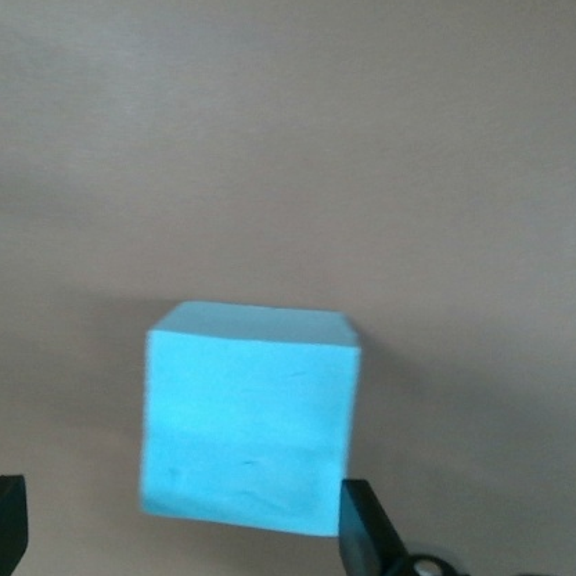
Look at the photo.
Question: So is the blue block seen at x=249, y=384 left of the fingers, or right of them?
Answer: With the gripper as reference, the blue block seen at x=249, y=384 sits to the right.

